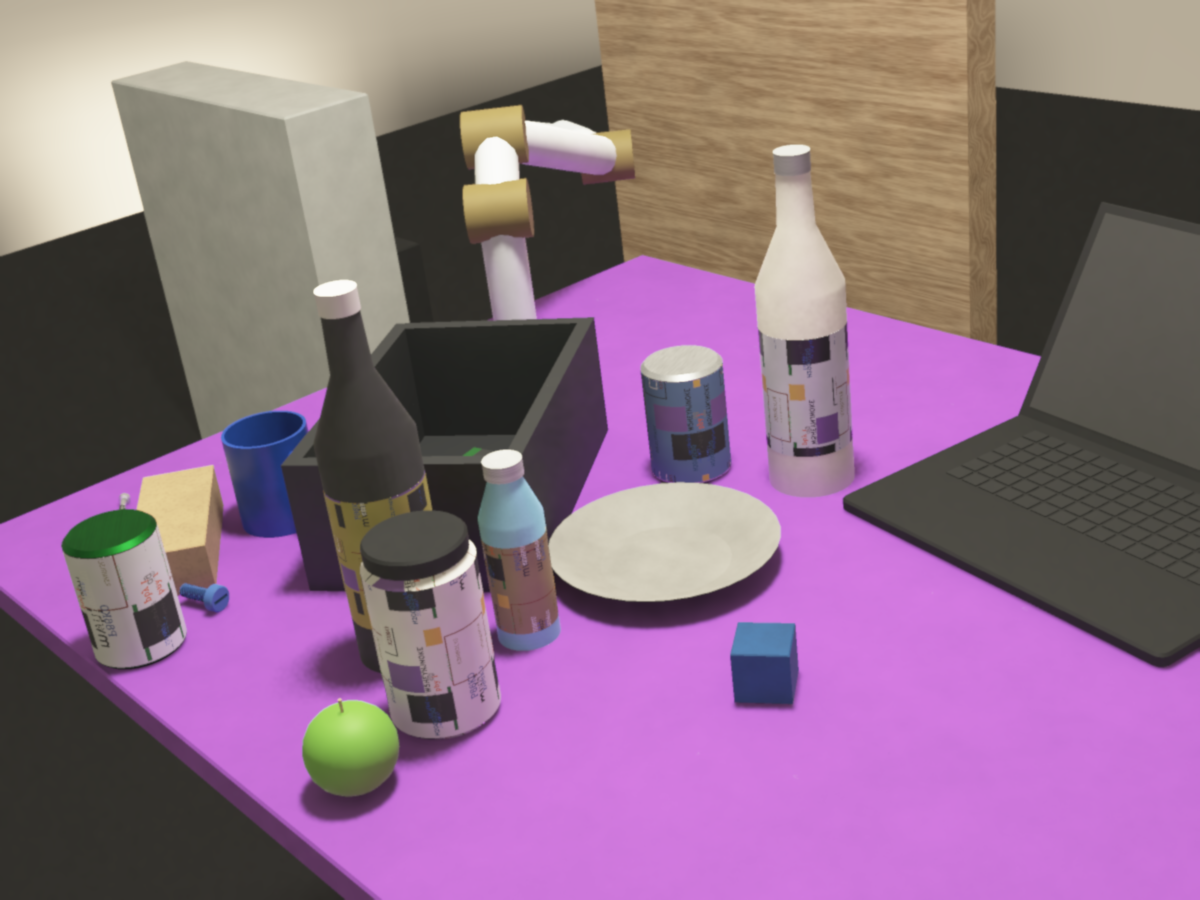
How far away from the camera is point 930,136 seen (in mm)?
2180

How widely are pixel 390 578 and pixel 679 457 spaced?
0.411 m

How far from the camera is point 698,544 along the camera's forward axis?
1303 millimetres

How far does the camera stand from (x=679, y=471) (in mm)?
1398

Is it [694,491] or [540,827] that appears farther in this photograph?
[694,491]

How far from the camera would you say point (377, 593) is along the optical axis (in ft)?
3.466

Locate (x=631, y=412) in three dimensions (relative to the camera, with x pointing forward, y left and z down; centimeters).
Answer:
(156.1, -3.2, -3.8)

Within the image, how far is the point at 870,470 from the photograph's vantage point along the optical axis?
139.3cm

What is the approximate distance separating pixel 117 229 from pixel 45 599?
183.75 inches

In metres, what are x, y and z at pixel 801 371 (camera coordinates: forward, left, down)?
(1.308, -0.170, -0.066)

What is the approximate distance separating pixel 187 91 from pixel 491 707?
253.4 cm

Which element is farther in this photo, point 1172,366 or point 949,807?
point 1172,366

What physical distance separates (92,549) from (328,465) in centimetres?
21.8

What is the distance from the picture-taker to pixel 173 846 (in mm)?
2518

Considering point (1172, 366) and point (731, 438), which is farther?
point (731, 438)

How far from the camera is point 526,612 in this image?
3.877 feet

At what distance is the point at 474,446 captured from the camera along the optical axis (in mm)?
1526
